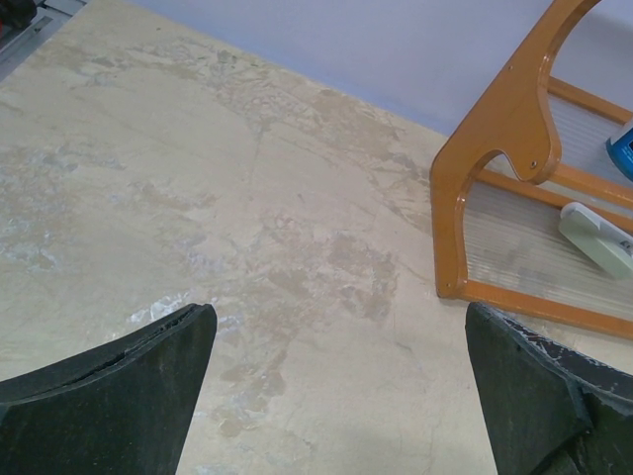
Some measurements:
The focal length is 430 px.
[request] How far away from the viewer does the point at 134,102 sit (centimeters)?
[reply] roughly 43.6 cm
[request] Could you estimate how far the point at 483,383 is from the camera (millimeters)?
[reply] roughly 123 mm
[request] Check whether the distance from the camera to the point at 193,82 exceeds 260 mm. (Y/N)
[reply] Y
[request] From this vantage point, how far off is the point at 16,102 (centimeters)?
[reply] roughly 39.8 cm
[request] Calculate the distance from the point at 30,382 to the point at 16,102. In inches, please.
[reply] roughly 15.9 in
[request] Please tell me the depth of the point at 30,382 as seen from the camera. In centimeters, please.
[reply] roughly 8.4 cm
